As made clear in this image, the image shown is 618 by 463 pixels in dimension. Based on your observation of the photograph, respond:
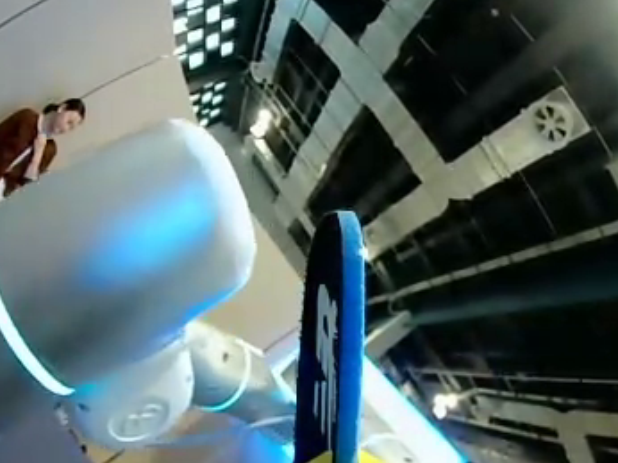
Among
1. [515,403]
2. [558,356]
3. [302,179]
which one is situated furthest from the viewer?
[302,179]

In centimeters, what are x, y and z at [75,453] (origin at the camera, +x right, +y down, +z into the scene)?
(-58.6, 48.6, 66.8)

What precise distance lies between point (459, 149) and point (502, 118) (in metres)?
0.937

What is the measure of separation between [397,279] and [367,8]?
222.40 inches

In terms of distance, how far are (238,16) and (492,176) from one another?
5.937 metres

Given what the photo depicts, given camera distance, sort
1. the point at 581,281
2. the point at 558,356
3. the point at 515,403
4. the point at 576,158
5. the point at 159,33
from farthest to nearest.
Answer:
the point at 515,403
the point at 558,356
the point at 581,281
the point at 576,158
the point at 159,33

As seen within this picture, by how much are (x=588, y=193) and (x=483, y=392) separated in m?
5.071

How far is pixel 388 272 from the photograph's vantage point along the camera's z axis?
27.418 ft

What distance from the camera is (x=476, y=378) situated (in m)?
7.179

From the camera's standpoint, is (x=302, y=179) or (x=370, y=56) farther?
(x=302, y=179)

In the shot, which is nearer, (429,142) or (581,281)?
(581,281)

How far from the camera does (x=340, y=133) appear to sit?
7408 mm

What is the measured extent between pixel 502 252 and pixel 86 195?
6495mm

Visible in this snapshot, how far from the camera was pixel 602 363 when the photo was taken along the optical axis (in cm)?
453.7

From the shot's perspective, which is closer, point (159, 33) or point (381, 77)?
point (159, 33)

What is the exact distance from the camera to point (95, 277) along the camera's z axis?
0.122 meters

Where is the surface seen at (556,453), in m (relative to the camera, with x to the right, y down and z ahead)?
(5.260, 4.508, 5.727)

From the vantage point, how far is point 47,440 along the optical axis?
0.589m

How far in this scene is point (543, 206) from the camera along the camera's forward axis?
4.813m

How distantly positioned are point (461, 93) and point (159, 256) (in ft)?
19.202

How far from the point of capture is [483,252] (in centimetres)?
607.1

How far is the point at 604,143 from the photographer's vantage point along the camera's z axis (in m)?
3.701

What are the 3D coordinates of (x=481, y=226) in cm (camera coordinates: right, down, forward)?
(285.9, -17.3, 589.0)
